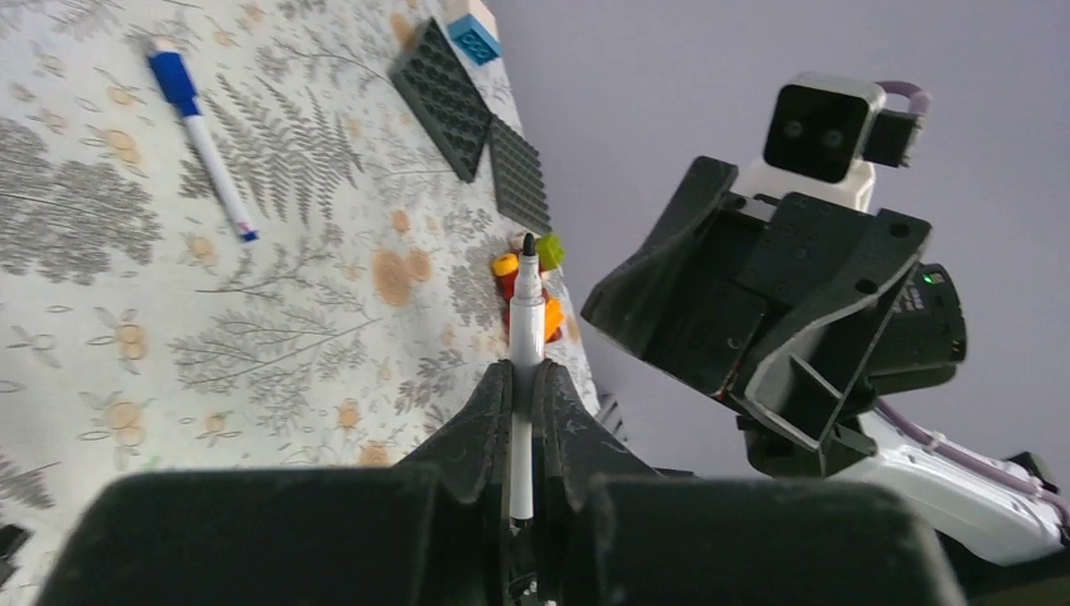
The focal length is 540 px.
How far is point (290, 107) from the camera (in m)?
0.37
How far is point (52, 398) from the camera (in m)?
0.21
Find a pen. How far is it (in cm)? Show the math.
Position in the image: (165, 59)
Endpoints: (155, 39), (251, 241)
Size in pixels = √((251 − 155)² + (241 − 39)²) = 224 px
Actual size ≈ 11.7 cm
Distance from the camera = focal length × actual size ÷ size in pixels = 540 × 11.7 ÷ 224 = 28.2 cm
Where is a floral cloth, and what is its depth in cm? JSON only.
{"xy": [206, 352], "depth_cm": 27.5}
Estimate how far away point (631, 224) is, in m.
0.77
